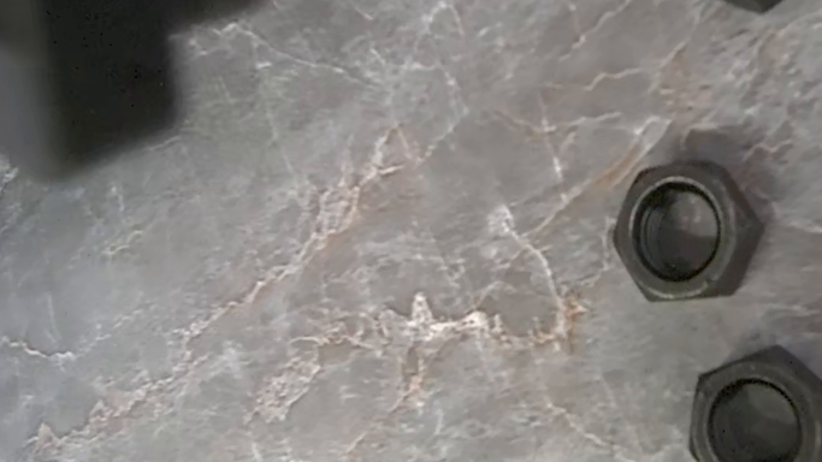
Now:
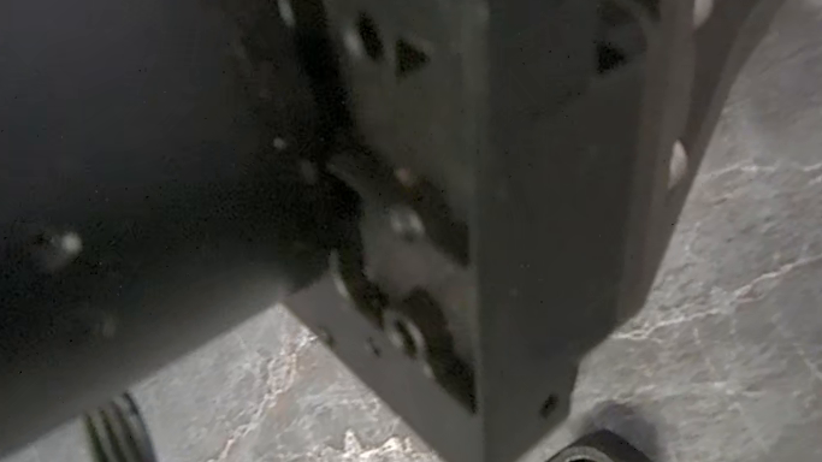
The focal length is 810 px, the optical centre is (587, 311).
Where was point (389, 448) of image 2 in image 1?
[471, 323]
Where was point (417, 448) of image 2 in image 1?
[509, 329]
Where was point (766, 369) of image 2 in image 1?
out of view
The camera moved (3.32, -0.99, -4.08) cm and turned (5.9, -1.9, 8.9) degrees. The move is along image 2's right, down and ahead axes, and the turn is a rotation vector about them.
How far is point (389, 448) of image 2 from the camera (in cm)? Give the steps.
Same point in image 1: (471, 323)
Lens distortion: small, but non-square pixels can throw off triangulation
Estimated depth ≈ 19.7 cm
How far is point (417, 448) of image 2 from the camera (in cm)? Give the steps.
Same point in image 1: (509, 329)
Lens distortion: small, but non-square pixels can throw off triangulation
Estimated depth ≈ 19.4 cm
